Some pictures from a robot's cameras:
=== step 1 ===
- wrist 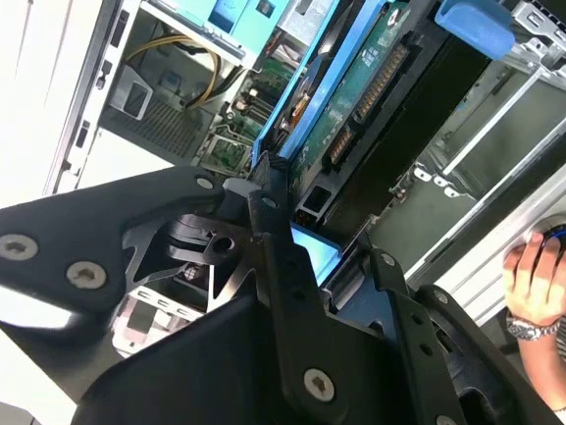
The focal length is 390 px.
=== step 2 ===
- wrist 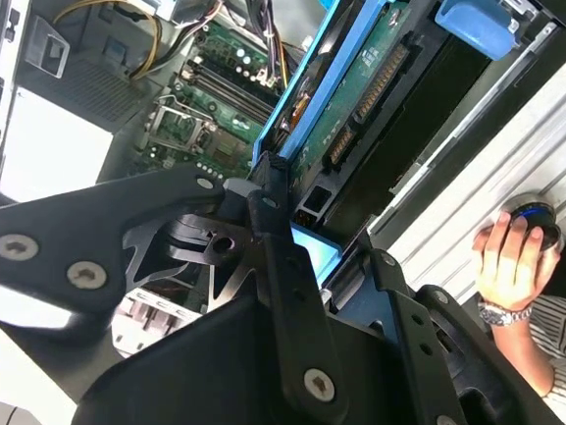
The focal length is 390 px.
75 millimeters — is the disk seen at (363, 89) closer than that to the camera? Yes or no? no
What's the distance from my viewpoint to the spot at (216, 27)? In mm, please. 407 millimeters
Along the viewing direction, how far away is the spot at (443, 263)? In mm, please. 588 millimeters
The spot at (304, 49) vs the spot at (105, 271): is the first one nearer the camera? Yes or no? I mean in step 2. no
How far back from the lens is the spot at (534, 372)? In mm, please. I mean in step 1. 687 millimeters
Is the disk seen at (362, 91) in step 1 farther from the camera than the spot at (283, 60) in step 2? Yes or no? no
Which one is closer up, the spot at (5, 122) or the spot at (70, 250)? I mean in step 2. the spot at (70, 250)
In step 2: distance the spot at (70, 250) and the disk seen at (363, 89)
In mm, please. 89 millimeters
